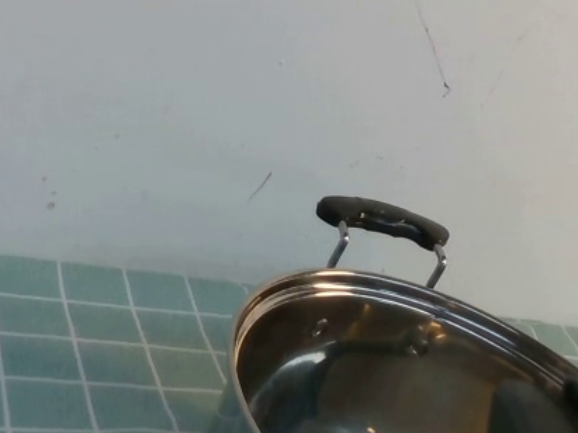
**Question:** what depth is point 312,49 at
(Unit: inches) Say it as you would aloud.
**Answer:** Twenty-three inches.

**Question:** Is point 310,294 more than 8 inches from where the picture was taken? Return a boolean.
**Answer:** True

**Question:** Work out how far point 343,90 is from point 310,294. (Unit: inches) Say it as you would aloud.
**Answer:** Eight inches.

